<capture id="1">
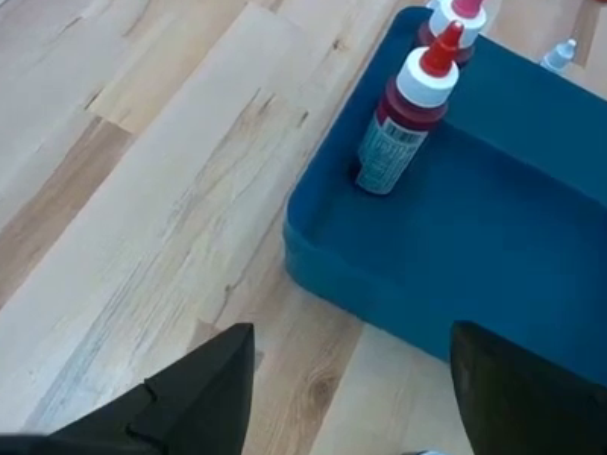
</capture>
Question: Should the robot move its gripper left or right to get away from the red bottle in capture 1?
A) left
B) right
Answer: A

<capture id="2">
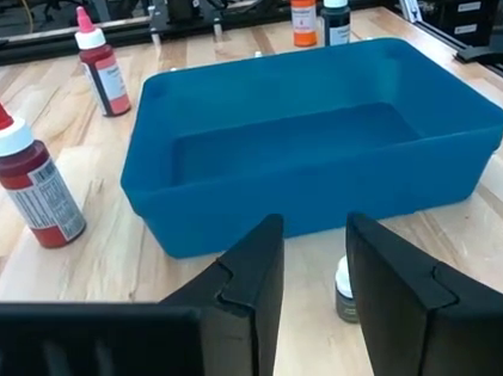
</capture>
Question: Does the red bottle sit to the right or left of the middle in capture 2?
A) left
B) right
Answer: A

